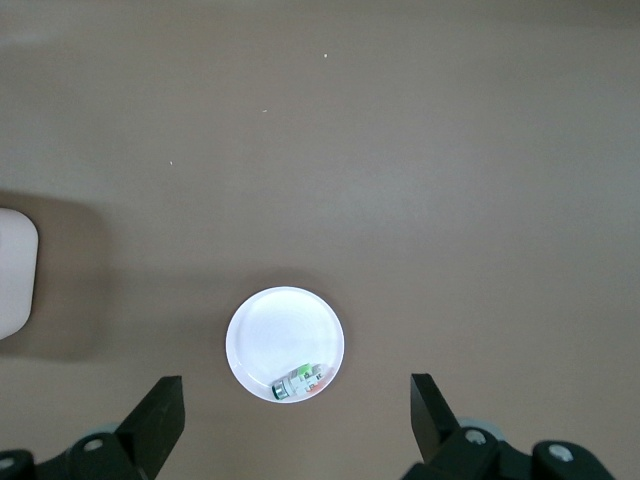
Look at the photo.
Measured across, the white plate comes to 186 millimetres.
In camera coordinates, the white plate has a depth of 617 millimetres.
